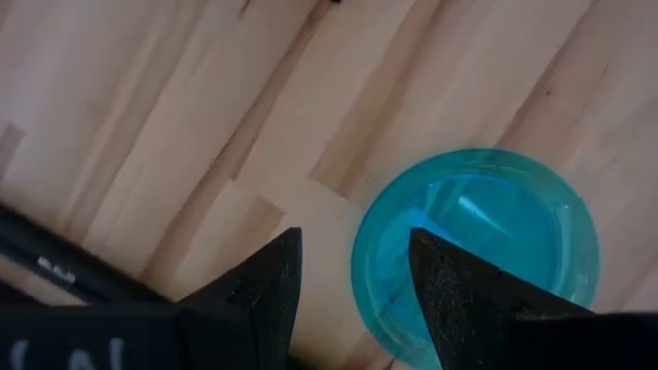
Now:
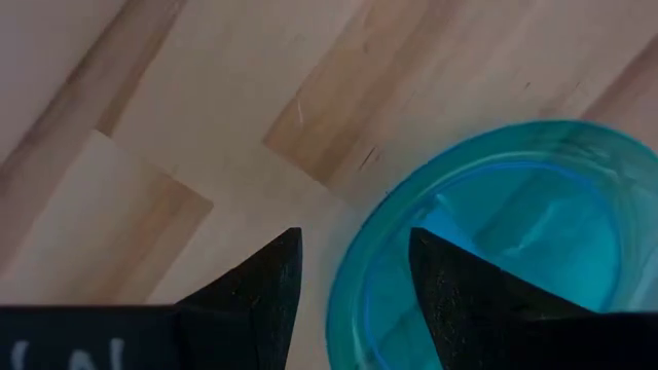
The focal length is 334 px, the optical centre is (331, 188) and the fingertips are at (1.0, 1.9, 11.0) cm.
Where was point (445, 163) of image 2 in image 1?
[413, 177]
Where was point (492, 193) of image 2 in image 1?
[447, 195]
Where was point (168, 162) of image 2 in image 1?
[263, 191]
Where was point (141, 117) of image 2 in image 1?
[250, 169]
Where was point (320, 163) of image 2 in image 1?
[341, 185]
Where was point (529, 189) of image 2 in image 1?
[471, 191]
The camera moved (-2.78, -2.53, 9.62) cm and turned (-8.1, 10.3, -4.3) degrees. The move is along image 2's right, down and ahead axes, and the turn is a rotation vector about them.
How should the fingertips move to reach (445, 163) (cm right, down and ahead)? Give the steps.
Match in image 1: (413, 177)
Lens distortion: small
Without the rotation = (413, 177) rotated by (8.1, -10.3, 4.3) degrees = (354, 134)
Parallax in x = 354 - 445 = -91 px
Pixels from centre = 354 - 331 = 23 px
Depth = (focal length * move right - pixels from centre * move ahead) / parallax = (334 * (-2.78) - 23 * 9.62) / (-91) = (-928.52 - 221.26) / (-91) = -1149.78 / (-91) = 12.6 cm
Right of the camera = (x - centre x) * depth / focal length = (445 - 331) * 12.6 / 334 = 4.3 cm
Down from the camera = (y - centre y) * depth / focal length = (163 - 188) * 12.6 / 334 = -0.9 cm
Offset = (right, down, depth) - fingertips = (4.3, -0.9, 12.6) - (1.0, 1.9, 11.0) = (3.3, -2.8, 1.6) cm
Between the fingers? no
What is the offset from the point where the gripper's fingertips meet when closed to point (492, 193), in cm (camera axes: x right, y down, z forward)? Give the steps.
Match in image 1: (447, 195)
Lens distortion: small
Without the rotation = (447, 195) rotated by (8.1, -10.3, 4.3) degrees = (384, 154)
Parallax in x = 384 - 492 = -108 px
Pixels from centre = 384 - 331 = 53 px
Depth = (focal length * move right - pixels from centre * move ahead) / parallax = (334 * (-2.78) - 53 * 9.62) / (-108) = (-928.52 - 509.86) / (-108) = -1438.38 / (-108) = 13.3 cm
Right of the camera = (x - centre x) * depth / focal length = (492 - 331) * 13.3 / 334 = 6.4 cm
Down from the camera = (y - centre y) * depth / focal length = (193 - 188) * 13.3 / 334 = 0.2 cm
Offset = (right, down, depth) - fingertips = (6.4, 0.2, 13.3) - (1.0, 1.9, 11.0) = (5.4, -1.7, 2.3) cm
Between the fingers? no
